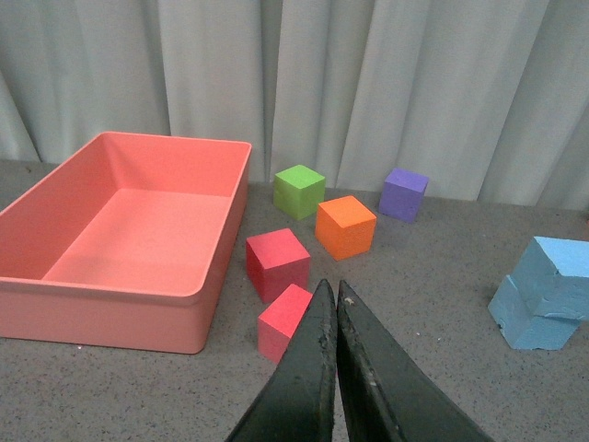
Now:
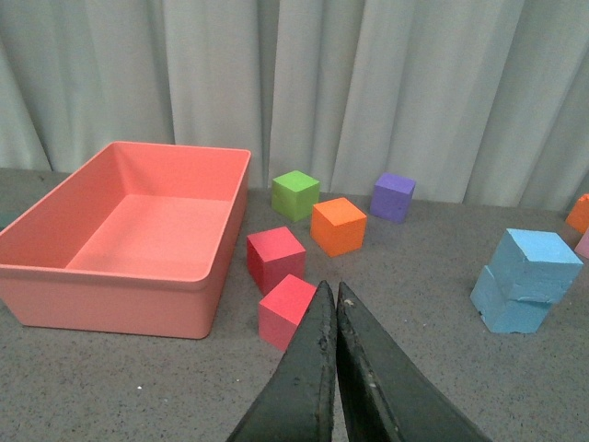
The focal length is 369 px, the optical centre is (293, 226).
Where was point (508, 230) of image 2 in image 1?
[535, 238]
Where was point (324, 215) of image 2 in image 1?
[330, 215]
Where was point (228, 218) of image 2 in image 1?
[226, 220]
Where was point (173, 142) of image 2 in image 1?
[168, 132]
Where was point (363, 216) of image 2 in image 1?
[373, 217]
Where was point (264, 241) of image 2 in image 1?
[265, 245]
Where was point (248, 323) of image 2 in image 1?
[247, 336]
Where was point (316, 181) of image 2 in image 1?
[321, 177]
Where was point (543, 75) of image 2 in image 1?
[573, 63]
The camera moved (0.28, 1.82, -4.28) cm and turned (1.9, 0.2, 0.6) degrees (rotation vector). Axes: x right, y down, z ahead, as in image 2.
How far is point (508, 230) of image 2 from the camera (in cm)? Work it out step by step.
In image 1: (535, 238)
Lens distortion: small
Corrected for the turn = (535, 238) rotated by (-1.9, -0.2, -0.6) degrees = (534, 248)
Parallax in x = 534 - 508 = 26 px
Pixels from centre = 534 - 293 = 241 px
Depth = (focal length * move right - pixels from centre * move ahead) / parallax = (369 * 0.28 - 241 * (-4.28)) / 26 = (103.32 - (-1031.48)) / 26 = 1134.8 / 26 = 43.6 cm
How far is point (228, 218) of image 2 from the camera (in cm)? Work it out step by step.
In image 1: (226, 220)
Lens distortion: small
Corrected for the turn = (226, 220) rotated by (-1.9, -0.2, -0.6) degrees = (225, 233)
Parallax in y = 233 - 218 = 15 px
Pixels from centre = 233 - 226 = 7 px
Depth = (focal length * move down - pixels from centre * move ahead) / parallax = (369 * 1.82 - 7 * (-4.28)) / 15 = (671.58 - (-29.96)) / 15 = 701.54 / 15 = 46.8 cm
